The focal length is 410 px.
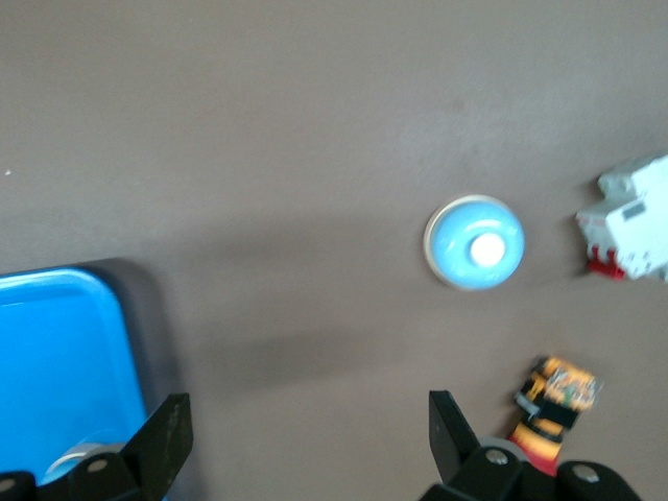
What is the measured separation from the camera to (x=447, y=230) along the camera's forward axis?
25.8 centimetres

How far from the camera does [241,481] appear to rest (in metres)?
0.324

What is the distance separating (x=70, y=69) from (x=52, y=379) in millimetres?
234

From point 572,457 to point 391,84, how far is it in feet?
1.016

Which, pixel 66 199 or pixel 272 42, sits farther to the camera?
pixel 66 199

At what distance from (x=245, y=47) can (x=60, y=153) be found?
156 mm

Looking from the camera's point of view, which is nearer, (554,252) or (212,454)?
(554,252)

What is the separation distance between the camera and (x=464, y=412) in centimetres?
30.5

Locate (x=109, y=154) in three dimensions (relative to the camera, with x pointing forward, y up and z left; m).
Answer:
(0.289, 0.070, 0.164)

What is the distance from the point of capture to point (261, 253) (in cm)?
29.5

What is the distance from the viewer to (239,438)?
0.318 m

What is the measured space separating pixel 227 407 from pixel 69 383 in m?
0.125

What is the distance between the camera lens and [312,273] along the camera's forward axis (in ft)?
0.969

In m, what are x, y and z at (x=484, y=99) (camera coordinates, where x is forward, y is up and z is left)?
(0.272, 0.103, -0.100)

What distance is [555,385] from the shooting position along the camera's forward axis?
27.3cm

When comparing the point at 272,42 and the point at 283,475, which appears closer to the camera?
the point at 272,42

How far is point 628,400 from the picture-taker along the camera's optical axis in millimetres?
298
